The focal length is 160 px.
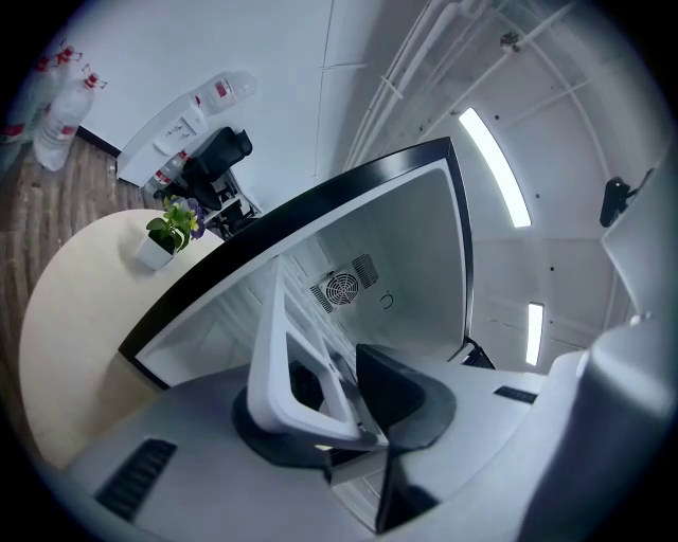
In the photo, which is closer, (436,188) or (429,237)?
(436,188)

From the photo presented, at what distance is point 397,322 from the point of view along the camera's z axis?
433mm

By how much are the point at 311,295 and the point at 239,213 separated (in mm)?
2205

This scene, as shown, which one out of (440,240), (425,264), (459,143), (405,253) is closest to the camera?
(440,240)

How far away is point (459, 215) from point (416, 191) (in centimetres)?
6.3

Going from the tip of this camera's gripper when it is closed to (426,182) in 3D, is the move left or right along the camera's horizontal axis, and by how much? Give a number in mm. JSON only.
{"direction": "right", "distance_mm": 98}

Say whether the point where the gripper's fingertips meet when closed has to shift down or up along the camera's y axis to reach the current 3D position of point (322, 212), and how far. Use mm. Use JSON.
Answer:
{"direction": "up", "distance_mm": 97}

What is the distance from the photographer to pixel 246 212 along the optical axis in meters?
2.102

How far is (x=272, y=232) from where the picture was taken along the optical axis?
0.351ft

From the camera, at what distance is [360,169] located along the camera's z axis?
0.112 metres

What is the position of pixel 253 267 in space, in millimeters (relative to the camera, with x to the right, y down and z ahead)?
(-63, -3, 110)

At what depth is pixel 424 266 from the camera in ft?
0.922

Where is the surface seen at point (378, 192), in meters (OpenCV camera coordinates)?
(0.033, -0.067, 0.124)

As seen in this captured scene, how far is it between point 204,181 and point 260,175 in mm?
1123

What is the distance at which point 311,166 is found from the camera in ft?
9.623

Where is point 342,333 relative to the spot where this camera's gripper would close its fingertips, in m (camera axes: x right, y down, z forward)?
(0.001, 0.123, 0.323)

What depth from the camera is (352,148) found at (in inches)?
102.27

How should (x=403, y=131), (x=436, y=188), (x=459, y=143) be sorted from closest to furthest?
(x=436, y=188)
(x=459, y=143)
(x=403, y=131)

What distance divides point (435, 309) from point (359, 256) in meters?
0.213

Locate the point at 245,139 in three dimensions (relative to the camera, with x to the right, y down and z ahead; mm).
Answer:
(-1097, -1544, 1385)

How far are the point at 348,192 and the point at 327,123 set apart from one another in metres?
2.878

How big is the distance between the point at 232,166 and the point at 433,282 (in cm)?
252.6

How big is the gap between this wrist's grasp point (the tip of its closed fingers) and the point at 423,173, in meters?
0.170

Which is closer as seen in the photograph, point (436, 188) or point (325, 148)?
point (436, 188)

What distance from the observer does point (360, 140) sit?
7.375 ft

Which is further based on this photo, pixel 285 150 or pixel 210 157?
pixel 285 150

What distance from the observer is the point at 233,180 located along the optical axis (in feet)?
5.322
